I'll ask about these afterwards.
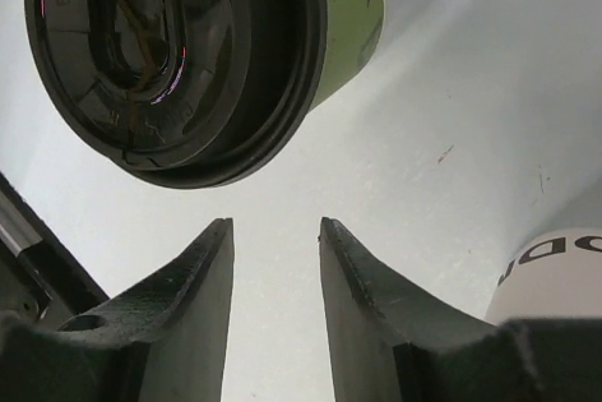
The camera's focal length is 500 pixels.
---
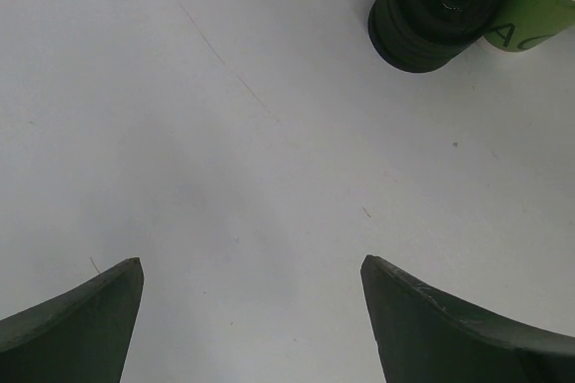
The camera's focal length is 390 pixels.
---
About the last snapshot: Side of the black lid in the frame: right.
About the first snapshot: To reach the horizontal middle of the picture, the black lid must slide right.
